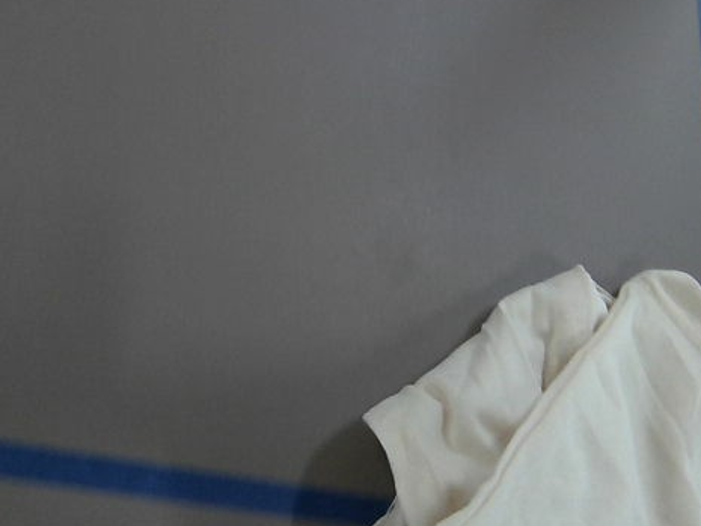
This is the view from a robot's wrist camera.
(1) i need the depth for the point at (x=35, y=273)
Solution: From where the picture was taken, the point at (x=35, y=273) is about 22.0cm away.
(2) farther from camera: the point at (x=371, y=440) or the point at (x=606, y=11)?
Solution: Between the point at (x=371, y=440) and the point at (x=606, y=11), the greater distance from the camera belongs to the point at (x=606, y=11).
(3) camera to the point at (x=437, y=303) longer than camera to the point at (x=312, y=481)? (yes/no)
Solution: yes
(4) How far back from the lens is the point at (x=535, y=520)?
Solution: The distance between the lens and the point at (x=535, y=520) is 24.9cm.
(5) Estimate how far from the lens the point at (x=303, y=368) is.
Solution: The distance between the lens and the point at (x=303, y=368) is 24.6cm.
